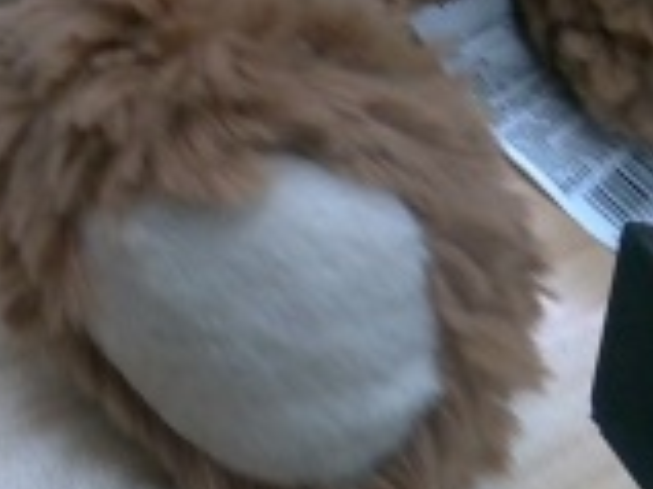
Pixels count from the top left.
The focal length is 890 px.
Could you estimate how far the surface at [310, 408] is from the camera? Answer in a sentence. The surface at [310, 408] sits 11.7 cm from the camera.
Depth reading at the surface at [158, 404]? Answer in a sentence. From the viewpoint of this photo, the surface at [158, 404] is 12.2 cm away.
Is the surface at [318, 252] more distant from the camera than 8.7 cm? Yes
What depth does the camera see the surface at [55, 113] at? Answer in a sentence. Along the camera's viewing axis, the surface at [55, 113] is 11.2 cm out.
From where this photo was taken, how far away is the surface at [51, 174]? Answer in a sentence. From the viewpoint of this photo, the surface at [51, 174] is 11.3 cm away.
